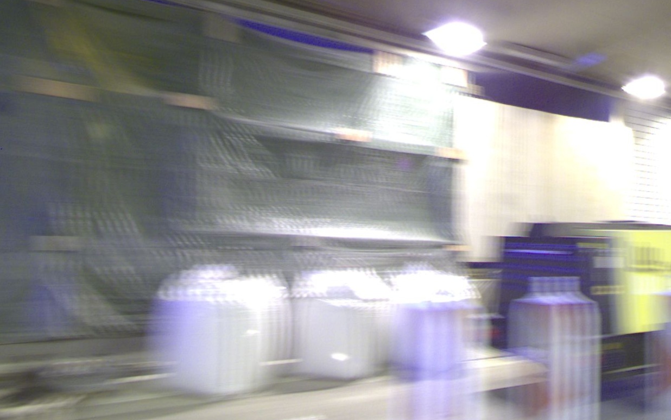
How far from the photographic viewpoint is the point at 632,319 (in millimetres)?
4519

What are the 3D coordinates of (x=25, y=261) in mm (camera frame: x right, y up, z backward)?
(-3162, -522, -5796)

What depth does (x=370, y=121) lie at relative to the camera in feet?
25.3

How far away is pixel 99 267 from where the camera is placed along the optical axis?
6.09 metres

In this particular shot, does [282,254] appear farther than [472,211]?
No

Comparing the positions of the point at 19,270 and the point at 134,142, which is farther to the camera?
the point at 134,142

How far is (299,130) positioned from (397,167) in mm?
1606

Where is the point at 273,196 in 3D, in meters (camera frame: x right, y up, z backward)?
(-0.80, 0.16, -7.23)

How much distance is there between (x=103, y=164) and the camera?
6349 millimetres

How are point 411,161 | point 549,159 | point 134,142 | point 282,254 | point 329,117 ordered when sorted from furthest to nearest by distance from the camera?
1. point 549,159
2. point 411,161
3. point 329,117
4. point 282,254
5. point 134,142

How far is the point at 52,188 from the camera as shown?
5.99 meters

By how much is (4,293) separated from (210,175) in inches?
95.5

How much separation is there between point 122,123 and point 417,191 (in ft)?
13.5

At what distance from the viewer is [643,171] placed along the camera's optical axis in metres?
10.3

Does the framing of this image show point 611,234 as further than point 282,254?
No

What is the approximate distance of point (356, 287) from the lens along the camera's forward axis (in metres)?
6.01

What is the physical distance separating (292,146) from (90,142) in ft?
7.70

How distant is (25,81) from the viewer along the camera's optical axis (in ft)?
19.5

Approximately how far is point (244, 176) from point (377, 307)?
2.39 metres

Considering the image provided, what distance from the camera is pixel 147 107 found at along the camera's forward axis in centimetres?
645

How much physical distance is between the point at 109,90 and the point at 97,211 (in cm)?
130

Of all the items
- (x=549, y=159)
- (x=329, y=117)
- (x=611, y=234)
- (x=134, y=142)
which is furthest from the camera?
(x=549, y=159)

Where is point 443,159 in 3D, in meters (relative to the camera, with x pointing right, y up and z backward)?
(1.67, 0.75, -8.20)
